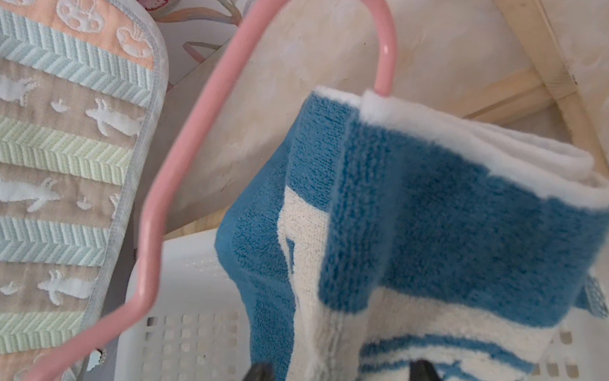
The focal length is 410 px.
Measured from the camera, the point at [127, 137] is 0.334 m away.
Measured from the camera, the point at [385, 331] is 0.122 m away.
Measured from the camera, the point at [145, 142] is 0.343 m away.
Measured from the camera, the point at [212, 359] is 0.368 m away.
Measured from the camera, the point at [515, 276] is 0.117 m away.
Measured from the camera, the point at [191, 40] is 0.488 m away.
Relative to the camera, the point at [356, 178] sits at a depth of 0.090 m.
